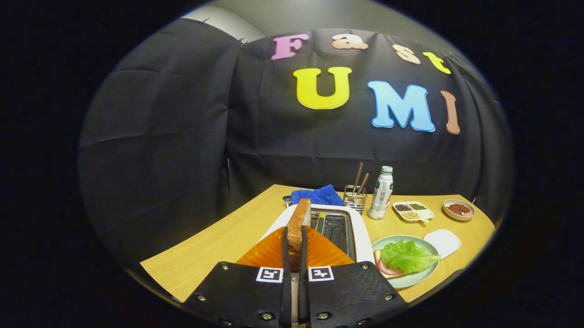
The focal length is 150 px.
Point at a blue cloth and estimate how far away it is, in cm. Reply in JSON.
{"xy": [323, 196], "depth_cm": 50.4}
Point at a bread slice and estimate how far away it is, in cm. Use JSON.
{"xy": [294, 238], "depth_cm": 11.3}
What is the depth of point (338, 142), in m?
0.697
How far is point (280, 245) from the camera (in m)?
0.099
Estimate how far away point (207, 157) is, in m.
0.781
